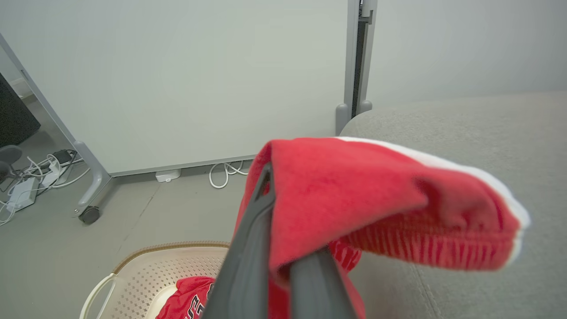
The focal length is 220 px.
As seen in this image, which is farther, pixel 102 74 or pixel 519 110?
pixel 102 74

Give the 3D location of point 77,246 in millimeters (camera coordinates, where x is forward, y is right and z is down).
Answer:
(680, -670, 290)

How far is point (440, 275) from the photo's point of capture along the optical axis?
190 millimetres

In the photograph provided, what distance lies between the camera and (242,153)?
2.678 feet

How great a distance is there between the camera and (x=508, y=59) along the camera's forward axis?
0.616 metres

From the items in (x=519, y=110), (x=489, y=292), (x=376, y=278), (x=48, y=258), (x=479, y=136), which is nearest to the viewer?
(x=489, y=292)

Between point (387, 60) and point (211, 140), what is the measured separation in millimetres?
625

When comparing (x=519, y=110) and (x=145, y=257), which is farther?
(x=145, y=257)

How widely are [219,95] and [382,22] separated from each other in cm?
50.6

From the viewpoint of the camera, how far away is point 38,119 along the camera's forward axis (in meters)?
1.709

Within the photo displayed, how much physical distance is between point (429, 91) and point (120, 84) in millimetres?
971

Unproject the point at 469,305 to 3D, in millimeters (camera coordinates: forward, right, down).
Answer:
(166, 154, 120)

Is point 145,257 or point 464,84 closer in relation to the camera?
point 145,257

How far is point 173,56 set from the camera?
1.966 ft

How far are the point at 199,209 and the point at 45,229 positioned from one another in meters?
0.602

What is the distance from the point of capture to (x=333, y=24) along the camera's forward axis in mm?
569

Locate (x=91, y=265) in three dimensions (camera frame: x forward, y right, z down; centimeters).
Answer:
(61.8, -56.6, 32.1)

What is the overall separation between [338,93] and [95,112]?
0.792m

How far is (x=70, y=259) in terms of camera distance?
64.3 centimetres

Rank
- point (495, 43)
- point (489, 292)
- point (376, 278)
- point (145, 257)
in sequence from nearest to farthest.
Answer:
point (489, 292)
point (376, 278)
point (145, 257)
point (495, 43)

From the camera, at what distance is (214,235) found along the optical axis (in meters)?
0.657

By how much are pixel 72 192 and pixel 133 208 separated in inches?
15.22

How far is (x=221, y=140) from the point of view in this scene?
778mm
